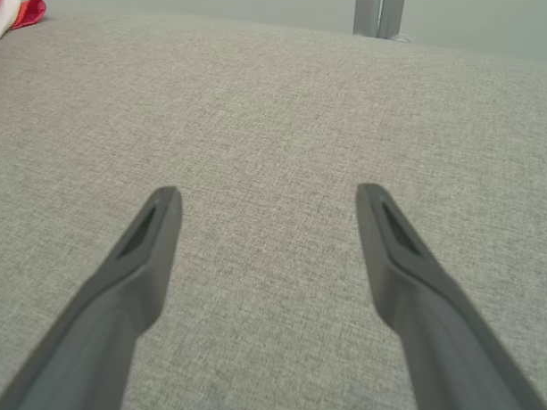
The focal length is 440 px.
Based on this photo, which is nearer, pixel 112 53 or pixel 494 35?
pixel 112 53

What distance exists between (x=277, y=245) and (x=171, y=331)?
55mm

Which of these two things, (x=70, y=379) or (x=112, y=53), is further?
(x=112, y=53)

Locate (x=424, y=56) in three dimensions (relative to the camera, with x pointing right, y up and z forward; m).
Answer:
(0.119, 0.118, 0.344)

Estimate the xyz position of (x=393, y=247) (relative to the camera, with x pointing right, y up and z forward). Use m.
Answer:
(0.023, -0.008, 0.087)

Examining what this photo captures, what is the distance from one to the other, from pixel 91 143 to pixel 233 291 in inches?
5.19

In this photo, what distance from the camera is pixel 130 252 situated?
0.09m

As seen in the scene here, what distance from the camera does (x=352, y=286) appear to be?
0.18 metres

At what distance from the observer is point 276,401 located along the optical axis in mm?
149

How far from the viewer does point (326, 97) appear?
0.906 ft

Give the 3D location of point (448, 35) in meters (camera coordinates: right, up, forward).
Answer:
(0.262, 0.255, 0.649)

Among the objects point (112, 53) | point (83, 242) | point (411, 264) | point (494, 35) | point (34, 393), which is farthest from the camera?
point (494, 35)

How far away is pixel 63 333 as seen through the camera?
70 mm

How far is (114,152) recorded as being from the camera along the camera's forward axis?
23.8 centimetres

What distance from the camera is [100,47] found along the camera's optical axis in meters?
0.34

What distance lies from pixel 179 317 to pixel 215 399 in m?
0.03

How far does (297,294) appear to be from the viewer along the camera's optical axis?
0.17 meters

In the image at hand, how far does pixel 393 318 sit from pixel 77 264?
0.15 meters

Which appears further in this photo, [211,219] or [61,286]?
[211,219]

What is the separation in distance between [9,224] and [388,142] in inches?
7.76

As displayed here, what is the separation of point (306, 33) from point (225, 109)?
0.16 metres

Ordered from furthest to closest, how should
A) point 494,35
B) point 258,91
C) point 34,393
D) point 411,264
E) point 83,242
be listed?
point 494,35, point 258,91, point 83,242, point 411,264, point 34,393

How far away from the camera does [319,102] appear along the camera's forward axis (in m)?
0.27
